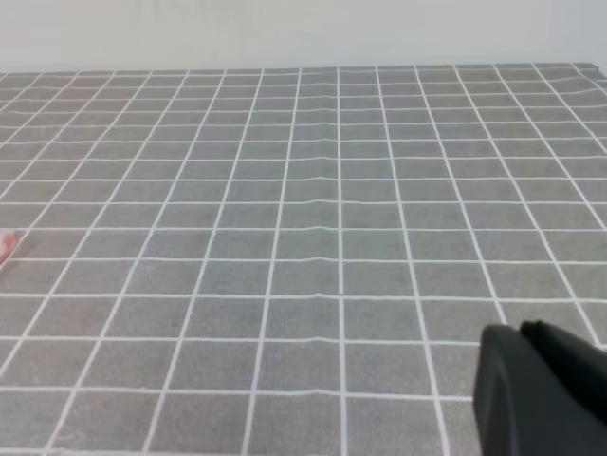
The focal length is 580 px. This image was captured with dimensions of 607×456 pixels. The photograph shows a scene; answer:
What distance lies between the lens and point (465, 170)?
0.486 meters

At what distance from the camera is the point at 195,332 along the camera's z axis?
0.337 m

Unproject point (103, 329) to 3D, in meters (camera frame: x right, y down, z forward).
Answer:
(-0.111, 0.049, 0.341)

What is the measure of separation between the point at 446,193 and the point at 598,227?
109 mm

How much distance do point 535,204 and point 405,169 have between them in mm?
108

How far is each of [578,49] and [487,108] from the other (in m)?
0.187

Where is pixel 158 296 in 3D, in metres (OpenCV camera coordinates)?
(-0.085, 0.032, 0.364)

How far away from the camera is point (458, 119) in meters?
0.570

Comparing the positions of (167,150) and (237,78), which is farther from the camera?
(237,78)

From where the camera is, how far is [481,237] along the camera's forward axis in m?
0.405

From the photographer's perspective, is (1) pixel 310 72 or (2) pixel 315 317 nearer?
(2) pixel 315 317

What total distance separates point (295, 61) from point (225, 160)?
25.0 centimetres

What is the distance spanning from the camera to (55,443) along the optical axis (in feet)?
0.912

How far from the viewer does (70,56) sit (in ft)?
2.365

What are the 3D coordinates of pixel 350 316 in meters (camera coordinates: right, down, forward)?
(0.034, 0.043, 0.343)

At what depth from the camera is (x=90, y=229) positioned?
0.425m

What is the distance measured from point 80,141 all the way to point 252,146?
6.67 inches

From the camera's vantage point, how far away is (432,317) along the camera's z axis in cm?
34.0

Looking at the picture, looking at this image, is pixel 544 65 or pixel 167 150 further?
pixel 544 65

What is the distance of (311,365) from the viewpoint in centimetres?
31.3

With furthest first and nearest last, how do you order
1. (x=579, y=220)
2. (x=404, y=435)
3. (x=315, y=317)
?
(x=579, y=220) > (x=315, y=317) > (x=404, y=435)

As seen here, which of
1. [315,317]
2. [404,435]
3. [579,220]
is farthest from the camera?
[579,220]

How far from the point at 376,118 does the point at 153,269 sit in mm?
300
